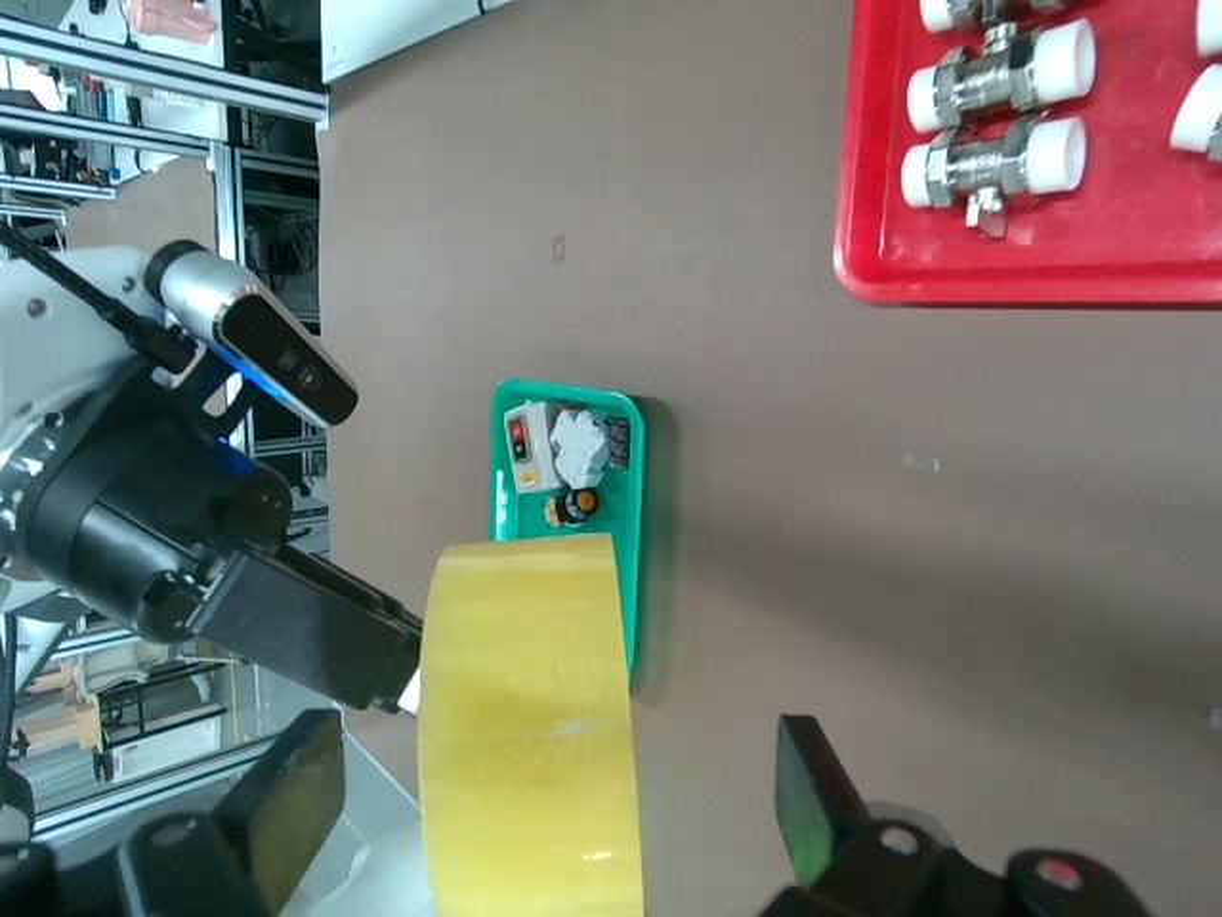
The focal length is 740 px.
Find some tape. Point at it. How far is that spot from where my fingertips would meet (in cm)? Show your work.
Where the fingertips would meet: pixel (567, 730), depth ≈ 16.4 cm
Tape: pixel (527, 765), depth ≈ 16.1 cm
Ahead = object depth − fingertip depth = 16.1 − 16.4 = -0.3 cm
Right of the fingertips ≈ -0.8 cm
Down from the fingertips ≈ 0.6 cm
Total distance = √(ahead² + right² + down²) = √((-0.3)² + (-0.8)² + 0.6²) = 1.0 cm
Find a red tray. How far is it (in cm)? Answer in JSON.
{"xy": [1135, 237], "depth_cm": 44.0}
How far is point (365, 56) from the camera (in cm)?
113.8
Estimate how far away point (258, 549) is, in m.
0.25
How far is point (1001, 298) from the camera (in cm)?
49.1
